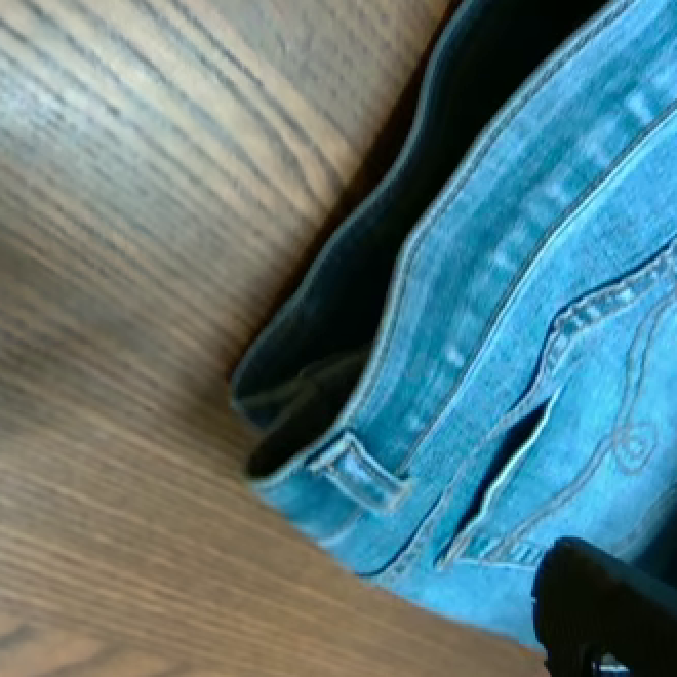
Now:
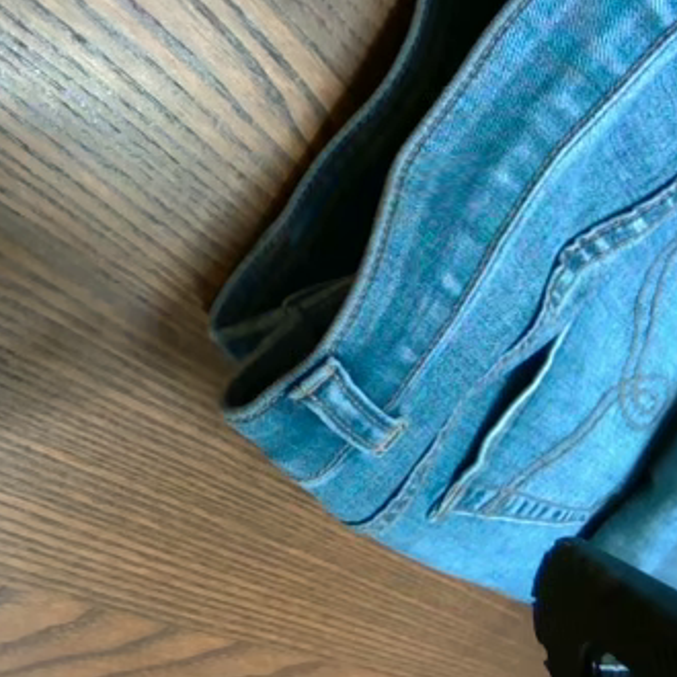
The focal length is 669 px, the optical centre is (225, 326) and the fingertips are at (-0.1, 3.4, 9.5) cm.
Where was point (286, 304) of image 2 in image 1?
[302, 375]
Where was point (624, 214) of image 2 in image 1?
[613, 285]
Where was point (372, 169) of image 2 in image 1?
[382, 248]
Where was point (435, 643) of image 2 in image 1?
out of view
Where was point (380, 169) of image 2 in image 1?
[390, 250]
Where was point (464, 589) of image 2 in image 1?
[472, 635]
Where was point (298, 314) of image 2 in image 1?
[314, 387]
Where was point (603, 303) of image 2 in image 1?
[597, 359]
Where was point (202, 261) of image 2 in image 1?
[222, 314]
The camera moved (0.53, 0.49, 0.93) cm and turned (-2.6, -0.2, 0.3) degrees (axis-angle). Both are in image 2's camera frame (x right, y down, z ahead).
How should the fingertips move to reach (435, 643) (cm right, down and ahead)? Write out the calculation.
Match in image 1: out of view, so can't triangulate
Depth ~ 30.0 cm
Right of the camera = (x - centre x) * depth / focal length = (435 - 225) * 30.0 / 669 = 9.4 cm
Down from the camera = (y - centre y) * depth / focal length = (643 - 326) * 30.0 / 669 = 14.2 cm
From the fingertips = (right, down, depth) - fingertips = (9.4, 14.2, 30.0) - (-0.1, 3.4, 9.5) = (9.5, 10.8, 20.5) cm
If I closed now, would that point be between the fingertips? no
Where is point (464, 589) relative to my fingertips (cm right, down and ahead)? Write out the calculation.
Match in image 1: (472, 635)
Lens distortion: small
Corrected for the turn = (472, 635) rotated by (2.6, 0.2, -0.3) degrees = (471, 598)
Parallax in y = 598 - 589 = 9 px, too small to triangulate
Depth ~ 29.2 cm
Right of the camera = (x - centre x) * depth / focal length = (464 - 225) * 29.2 / 669 = 10.4 cm
Down from the camera = (y - centre y) * depth / focal length = (589 - 326) * 29.2 / 669 = 11.5 cm
From the fingertips = (right, down, depth) - fingertips = (10.4, 11.5, 29.2) - (-0.1, 3.4, 9.5) = (10.5, 8.1, 19.7) cm
If I closed now, would that point be between the fingertips? no
